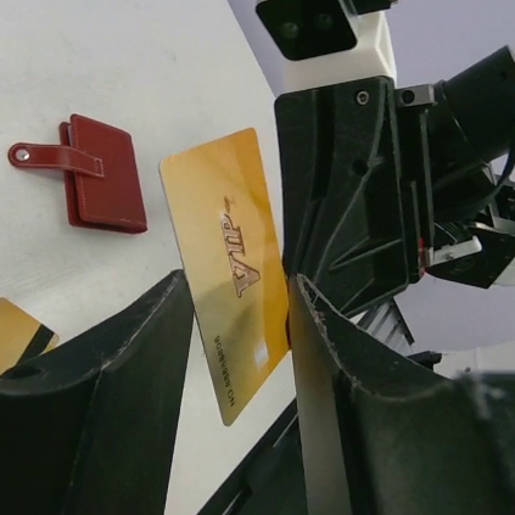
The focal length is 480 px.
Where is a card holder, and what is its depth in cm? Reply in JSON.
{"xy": [94, 155], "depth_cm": 43.3}
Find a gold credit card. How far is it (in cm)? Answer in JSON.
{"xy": [213, 180], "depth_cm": 14.8}
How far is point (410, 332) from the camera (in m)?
0.87
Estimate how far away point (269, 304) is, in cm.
17.2
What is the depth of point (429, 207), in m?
0.23
